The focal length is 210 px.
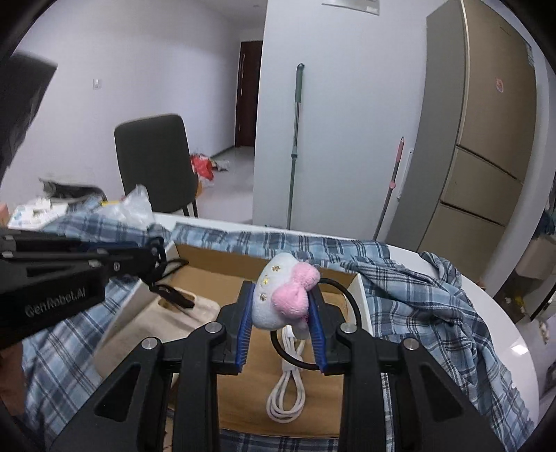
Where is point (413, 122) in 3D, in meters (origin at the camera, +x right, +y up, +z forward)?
(0.781, 0.630, 0.924)

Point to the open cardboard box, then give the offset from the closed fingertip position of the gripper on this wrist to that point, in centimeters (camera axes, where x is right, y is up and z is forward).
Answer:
(208,257), offset (-8.8, 0.5, 13.1)

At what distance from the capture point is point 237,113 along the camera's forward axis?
140.20 inches

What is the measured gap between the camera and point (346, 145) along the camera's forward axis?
1.113 meters

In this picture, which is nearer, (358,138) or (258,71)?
(358,138)

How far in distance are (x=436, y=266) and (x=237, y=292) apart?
345 mm

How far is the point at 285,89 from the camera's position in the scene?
101.3 cm

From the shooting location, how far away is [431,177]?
2.573ft

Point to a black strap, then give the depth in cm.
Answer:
(173,294), 17.4 cm

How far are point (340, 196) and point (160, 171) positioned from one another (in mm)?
1034

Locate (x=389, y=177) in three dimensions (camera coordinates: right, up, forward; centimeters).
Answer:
(67.9, 33.0, 114.1)

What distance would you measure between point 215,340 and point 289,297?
0.038 m

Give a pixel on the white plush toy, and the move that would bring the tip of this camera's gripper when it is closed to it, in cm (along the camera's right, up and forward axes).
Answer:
[274,298], offset (-0.2, 0.5, -3.2)

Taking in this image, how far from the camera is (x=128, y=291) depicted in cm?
22.6

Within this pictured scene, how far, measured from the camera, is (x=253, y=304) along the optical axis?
105mm

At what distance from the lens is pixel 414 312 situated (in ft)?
0.741

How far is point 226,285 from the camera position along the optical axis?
258 mm

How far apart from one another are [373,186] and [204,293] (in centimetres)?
122.0

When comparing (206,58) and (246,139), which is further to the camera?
(246,139)

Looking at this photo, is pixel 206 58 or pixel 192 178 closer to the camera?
pixel 192 178
